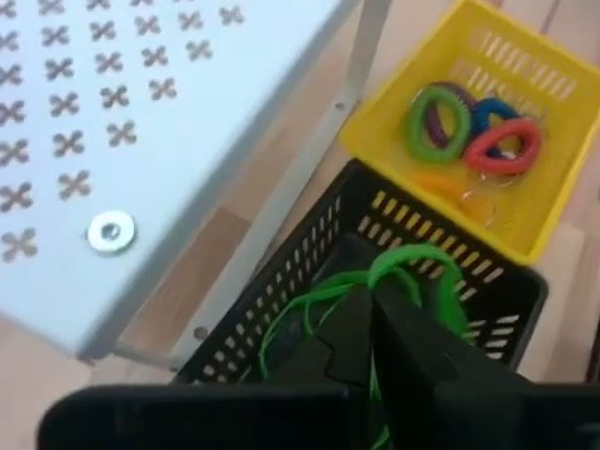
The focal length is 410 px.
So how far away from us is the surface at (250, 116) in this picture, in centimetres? about 10.4 centimetres
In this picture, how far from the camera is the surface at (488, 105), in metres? about 0.260 metres
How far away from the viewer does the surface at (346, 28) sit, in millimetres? about 309 millimetres
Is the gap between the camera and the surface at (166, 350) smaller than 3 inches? no
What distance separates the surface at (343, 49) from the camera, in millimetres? about 300 millimetres
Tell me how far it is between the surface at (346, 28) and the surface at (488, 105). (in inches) about 4.9 inches
